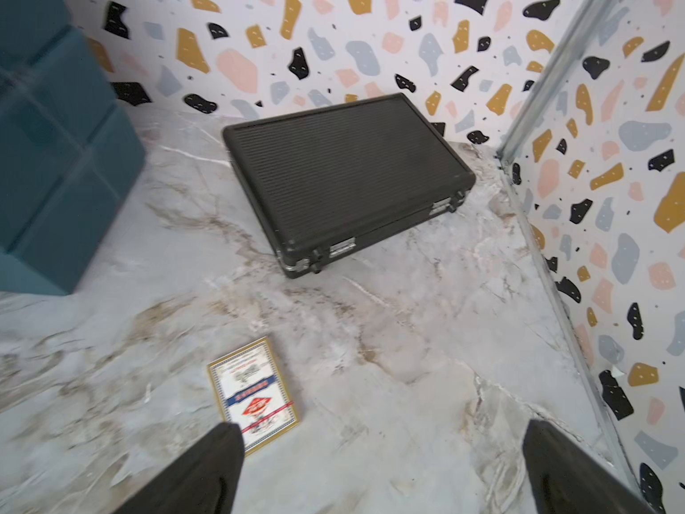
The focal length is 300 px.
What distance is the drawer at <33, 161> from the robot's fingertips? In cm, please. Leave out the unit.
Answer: 34.6
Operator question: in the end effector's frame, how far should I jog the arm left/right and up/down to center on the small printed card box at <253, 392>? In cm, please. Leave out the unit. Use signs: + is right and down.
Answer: [-12.7, 14.0]
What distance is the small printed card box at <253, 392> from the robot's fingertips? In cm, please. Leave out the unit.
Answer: 23.6
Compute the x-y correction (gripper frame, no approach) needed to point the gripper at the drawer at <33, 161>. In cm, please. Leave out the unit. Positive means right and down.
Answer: [-28.7, -5.0]
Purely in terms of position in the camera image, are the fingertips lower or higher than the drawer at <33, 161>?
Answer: lower
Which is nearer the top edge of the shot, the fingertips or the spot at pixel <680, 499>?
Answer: the fingertips
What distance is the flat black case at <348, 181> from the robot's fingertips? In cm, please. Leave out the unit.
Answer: 32.6
